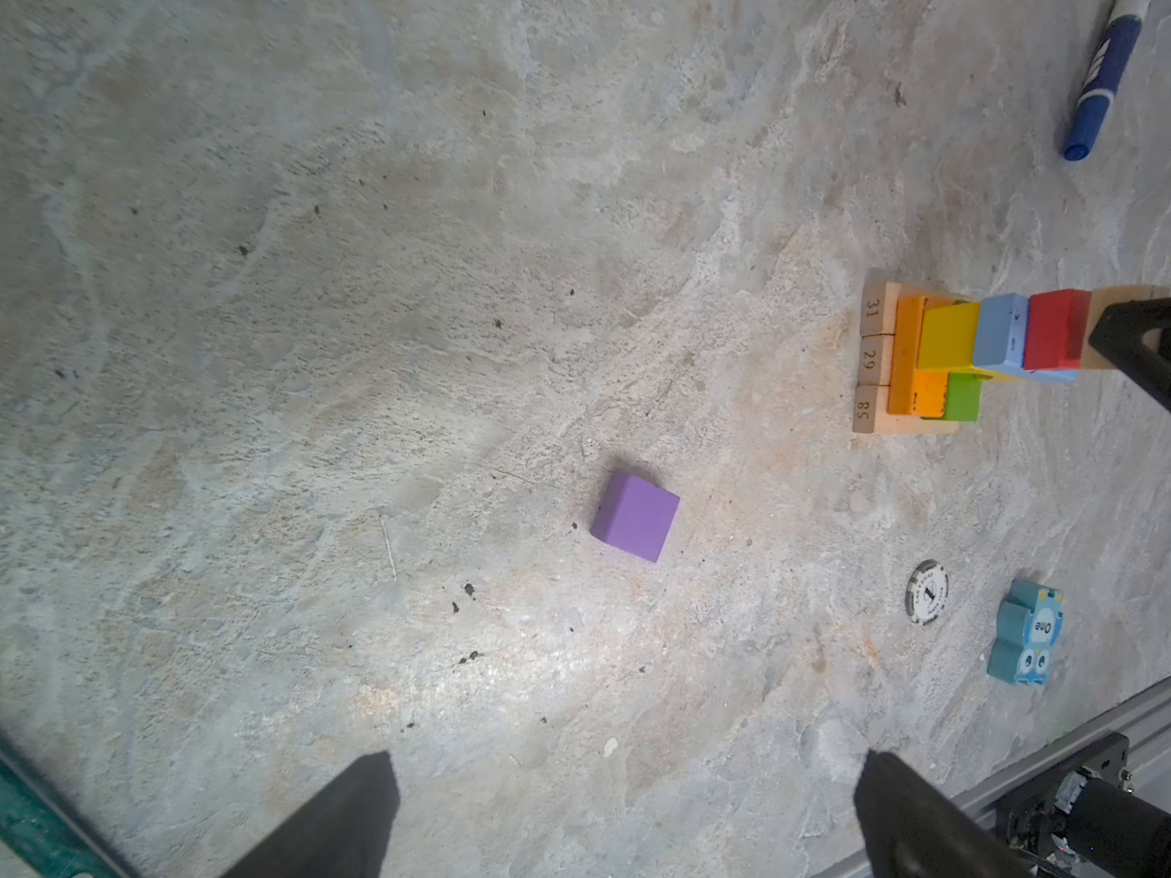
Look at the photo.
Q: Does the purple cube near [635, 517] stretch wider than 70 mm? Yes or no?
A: No
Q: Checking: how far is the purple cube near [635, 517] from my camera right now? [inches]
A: Approx. 8.7 in
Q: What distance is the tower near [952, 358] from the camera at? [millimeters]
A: Approx. 248 mm
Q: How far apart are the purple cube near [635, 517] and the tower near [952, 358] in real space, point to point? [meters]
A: Approx. 0.172 m
